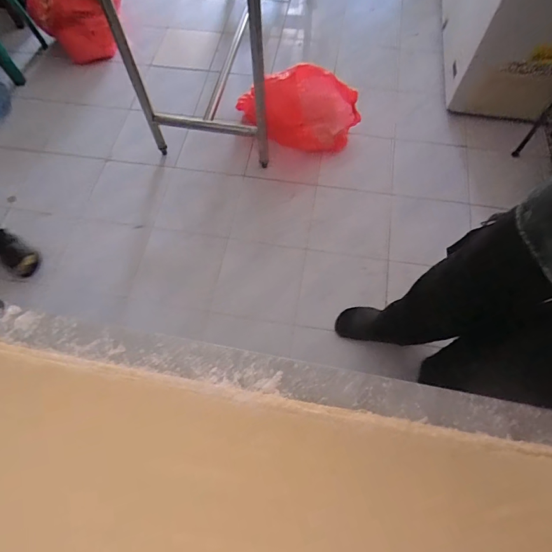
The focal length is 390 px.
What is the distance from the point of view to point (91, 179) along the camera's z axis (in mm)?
1645

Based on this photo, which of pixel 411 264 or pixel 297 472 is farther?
pixel 411 264

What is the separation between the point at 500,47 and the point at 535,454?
1.552 m

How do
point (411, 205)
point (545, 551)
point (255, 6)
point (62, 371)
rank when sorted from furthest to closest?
point (411, 205)
point (255, 6)
point (62, 371)
point (545, 551)

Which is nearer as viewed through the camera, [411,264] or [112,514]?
[112,514]

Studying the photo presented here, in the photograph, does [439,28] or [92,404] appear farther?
[439,28]

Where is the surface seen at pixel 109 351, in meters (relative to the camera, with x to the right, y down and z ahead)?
(-0.216, 0.098, 0.501)

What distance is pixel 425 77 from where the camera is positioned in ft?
6.305

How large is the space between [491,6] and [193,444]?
2647 mm

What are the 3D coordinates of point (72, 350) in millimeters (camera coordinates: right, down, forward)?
(-264, 96, 503)

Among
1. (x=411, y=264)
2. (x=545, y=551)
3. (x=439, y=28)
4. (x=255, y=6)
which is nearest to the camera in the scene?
(x=545, y=551)

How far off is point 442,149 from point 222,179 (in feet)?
3.134

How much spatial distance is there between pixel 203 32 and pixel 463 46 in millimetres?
1310

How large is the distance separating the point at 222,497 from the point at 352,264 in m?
1.117

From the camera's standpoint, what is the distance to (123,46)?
149.4 centimetres

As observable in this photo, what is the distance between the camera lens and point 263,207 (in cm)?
154.1

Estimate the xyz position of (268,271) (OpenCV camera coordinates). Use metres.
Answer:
(-0.027, -0.015, 1.423)

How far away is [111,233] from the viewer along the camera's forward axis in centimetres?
149.4

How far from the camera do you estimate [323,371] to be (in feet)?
1.570

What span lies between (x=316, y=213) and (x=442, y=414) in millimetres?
1163

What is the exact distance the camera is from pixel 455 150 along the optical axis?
1654mm

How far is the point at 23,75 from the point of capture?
6.135 feet

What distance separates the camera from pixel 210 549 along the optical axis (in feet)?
1.283
